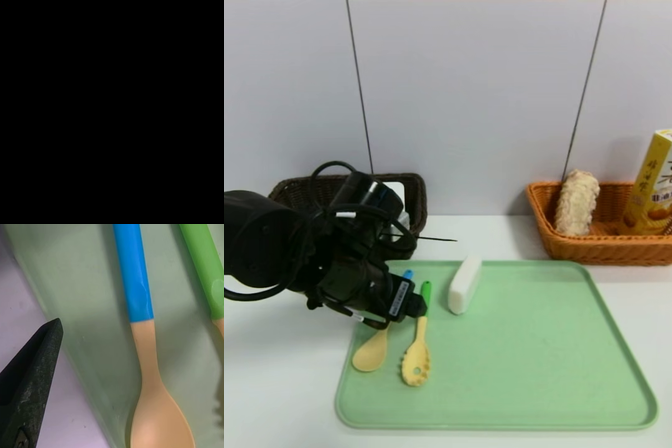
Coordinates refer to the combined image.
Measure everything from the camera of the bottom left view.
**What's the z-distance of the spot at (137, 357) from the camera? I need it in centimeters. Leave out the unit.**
16.2

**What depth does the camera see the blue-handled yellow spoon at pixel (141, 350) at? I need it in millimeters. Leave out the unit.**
153

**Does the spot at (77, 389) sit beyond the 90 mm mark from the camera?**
Yes

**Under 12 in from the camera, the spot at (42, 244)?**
Yes

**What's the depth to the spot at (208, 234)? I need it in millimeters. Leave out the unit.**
139

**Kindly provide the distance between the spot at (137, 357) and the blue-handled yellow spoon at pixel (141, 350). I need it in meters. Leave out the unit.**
0.010

